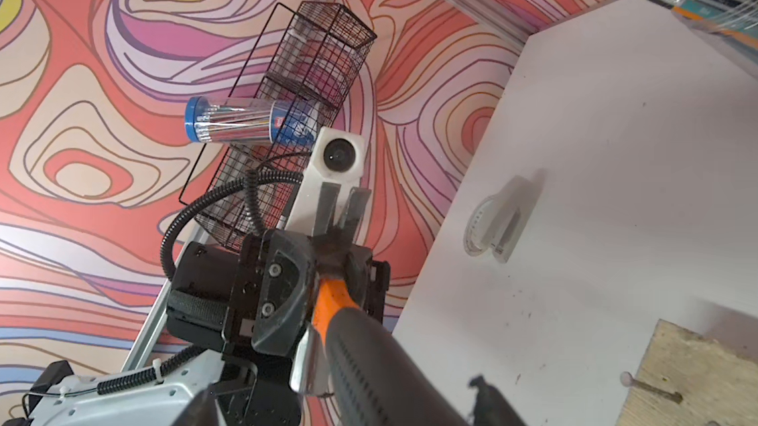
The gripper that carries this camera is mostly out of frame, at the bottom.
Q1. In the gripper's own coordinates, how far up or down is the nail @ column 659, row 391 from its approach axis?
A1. It's 162 millimetres down.

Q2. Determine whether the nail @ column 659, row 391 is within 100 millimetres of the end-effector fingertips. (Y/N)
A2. N

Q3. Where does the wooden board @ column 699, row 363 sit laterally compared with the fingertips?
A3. Just about 221 millimetres right.

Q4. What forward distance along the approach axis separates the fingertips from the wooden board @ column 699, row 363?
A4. Roughly 139 millimetres.

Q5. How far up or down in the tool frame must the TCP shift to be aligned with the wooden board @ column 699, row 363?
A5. Go 150 millimetres down.

